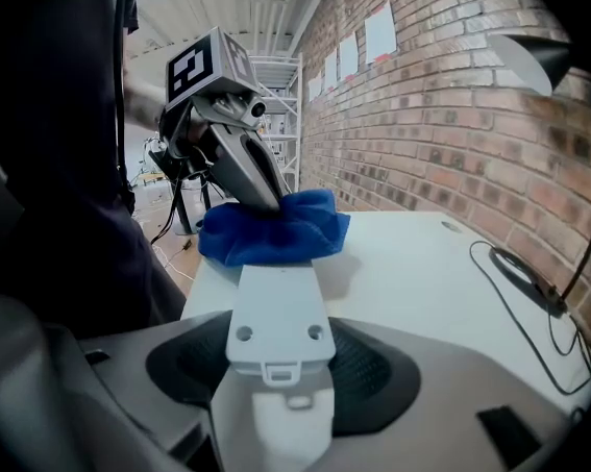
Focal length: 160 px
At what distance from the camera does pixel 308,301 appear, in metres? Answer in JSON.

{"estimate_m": 0.10}

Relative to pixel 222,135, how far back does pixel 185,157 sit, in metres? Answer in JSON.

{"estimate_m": 0.02}

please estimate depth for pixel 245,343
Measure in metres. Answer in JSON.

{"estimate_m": 0.07}

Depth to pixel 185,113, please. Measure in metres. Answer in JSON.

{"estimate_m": 0.09}

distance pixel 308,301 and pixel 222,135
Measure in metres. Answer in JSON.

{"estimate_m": 0.14}

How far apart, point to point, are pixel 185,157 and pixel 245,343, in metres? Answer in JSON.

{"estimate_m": 0.18}

